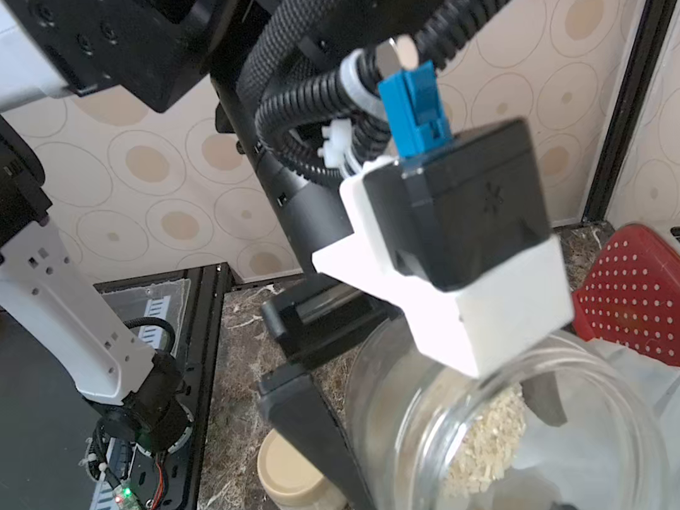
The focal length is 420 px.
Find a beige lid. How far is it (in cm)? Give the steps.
Location: (295, 484)
Edges: (259, 450), (313, 502)
Apparent size = √((313 − 259)² + (502 − 450)²) = 75 px
True size ≈ 7.6 cm
Depth = focal length × true size ÷ apparent size = 420 × 7.6 ÷ 75 = 42.6 cm
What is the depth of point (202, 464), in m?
0.553
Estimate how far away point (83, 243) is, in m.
0.716
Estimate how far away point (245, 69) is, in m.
0.137
